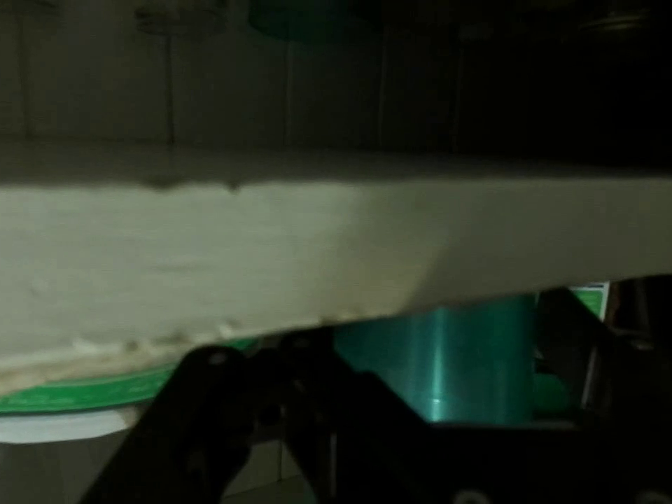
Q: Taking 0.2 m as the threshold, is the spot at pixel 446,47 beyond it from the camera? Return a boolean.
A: true
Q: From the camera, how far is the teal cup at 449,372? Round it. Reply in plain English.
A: Its depth is about 0.14 m.
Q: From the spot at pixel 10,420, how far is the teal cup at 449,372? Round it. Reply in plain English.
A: Just about 0.11 m.
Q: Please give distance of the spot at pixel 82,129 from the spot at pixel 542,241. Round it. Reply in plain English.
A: Roughly 0.29 m in a straight line.
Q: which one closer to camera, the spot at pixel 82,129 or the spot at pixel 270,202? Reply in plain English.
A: The spot at pixel 270,202 is the nearer one.
